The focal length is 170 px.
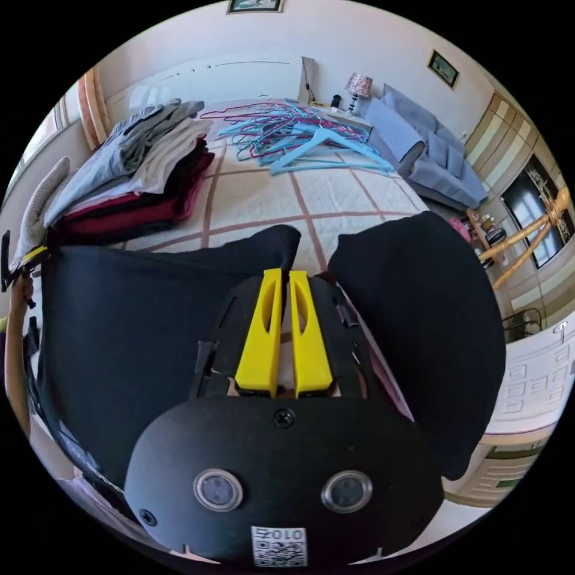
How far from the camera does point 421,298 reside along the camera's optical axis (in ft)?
0.392

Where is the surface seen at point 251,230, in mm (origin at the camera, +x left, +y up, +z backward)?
(56, 101, -255)

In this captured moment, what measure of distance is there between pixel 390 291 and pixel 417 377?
78 mm

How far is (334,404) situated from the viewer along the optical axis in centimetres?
4.8

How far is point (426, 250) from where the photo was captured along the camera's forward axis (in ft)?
0.464

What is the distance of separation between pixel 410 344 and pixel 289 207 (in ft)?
0.912

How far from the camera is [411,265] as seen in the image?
13.0 cm

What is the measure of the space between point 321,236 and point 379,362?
204 mm

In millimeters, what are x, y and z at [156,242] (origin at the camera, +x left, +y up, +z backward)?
(224, 86, -228)

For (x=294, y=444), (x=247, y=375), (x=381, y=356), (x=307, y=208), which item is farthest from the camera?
(x=307, y=208)

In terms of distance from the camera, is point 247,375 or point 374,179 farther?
point 374,179

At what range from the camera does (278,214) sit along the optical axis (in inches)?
10.79

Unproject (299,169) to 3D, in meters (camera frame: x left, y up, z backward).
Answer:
(-0.030, 0.295, -0.336)

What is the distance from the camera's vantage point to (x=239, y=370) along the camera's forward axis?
0.206ft

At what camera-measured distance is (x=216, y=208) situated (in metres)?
0.267

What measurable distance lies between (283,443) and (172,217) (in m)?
0.293

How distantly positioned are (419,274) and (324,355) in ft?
0.428

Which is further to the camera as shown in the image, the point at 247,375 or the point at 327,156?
the point at 327,156

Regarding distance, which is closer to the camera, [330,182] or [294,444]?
[294,444]

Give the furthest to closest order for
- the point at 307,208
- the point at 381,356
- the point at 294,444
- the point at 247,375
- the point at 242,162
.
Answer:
1. the point at 242,162
2. the point at 307,208
3. the point at 381,356
4. the point at 247,375
5. the point at 294,444

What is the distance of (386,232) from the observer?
0.455ft

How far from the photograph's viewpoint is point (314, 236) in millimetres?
262

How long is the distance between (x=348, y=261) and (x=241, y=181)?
1.015ft
